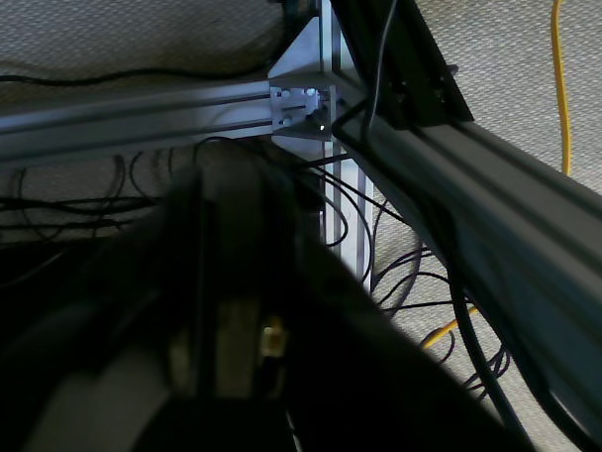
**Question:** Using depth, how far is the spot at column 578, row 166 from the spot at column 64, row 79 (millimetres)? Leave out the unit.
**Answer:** 767

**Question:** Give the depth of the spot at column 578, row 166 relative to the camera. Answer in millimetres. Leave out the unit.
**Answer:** 894

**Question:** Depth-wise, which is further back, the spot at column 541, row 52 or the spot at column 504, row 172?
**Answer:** spot at column 541, row 52

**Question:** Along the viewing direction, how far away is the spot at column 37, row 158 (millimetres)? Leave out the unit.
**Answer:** 624

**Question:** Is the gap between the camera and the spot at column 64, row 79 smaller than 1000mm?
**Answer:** yes

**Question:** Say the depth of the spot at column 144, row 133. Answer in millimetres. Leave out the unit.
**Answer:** 643

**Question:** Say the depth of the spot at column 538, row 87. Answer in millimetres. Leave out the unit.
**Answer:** 830

